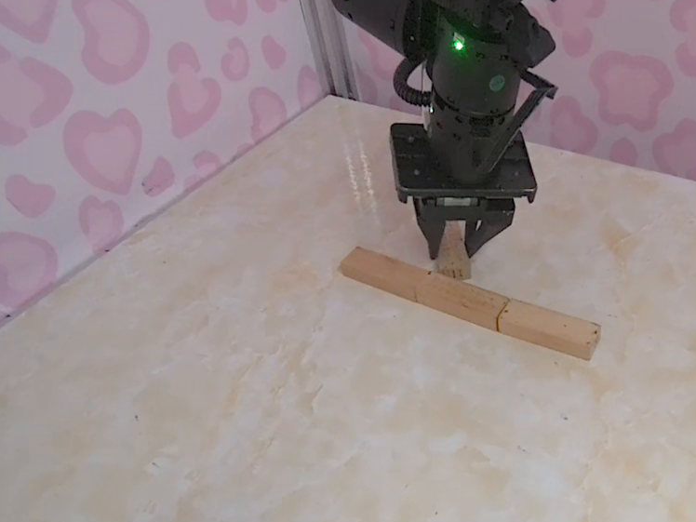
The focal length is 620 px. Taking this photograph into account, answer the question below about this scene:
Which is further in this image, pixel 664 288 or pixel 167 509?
pixel 664 288

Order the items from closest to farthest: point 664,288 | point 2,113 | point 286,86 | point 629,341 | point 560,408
point 560,408 < point 629,341 < point 664,288 < point 2,113 < point 286,86

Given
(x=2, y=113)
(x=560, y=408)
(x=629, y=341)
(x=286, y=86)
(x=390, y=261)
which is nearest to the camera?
(x=560, y=408)

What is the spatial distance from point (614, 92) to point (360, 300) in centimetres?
35.4

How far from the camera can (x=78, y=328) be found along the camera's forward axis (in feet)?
1.913

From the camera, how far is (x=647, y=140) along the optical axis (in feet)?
2.121

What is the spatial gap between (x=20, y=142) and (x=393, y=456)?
408mm

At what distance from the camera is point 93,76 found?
669 mm

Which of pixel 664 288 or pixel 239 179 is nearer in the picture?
pixel 664 288

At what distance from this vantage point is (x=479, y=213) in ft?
1.514

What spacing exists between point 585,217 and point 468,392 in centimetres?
22.4

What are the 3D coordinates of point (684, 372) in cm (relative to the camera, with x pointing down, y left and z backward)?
(7.2, -23.9, -40.3)

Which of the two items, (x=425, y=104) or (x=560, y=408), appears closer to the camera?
(x=560, y=408)

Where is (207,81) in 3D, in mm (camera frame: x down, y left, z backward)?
(-165, 127, -752)

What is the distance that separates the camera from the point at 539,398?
16.48 inches

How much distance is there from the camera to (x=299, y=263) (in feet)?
1.947

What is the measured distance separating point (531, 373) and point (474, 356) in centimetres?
4.6

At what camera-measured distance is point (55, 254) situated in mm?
671

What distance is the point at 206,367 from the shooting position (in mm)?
518

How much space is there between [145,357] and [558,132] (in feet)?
1.560

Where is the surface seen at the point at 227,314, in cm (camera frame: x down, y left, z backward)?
(4.4, 8.9, -55.9)

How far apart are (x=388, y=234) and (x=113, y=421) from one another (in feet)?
0.841

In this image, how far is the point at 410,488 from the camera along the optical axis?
390 mm
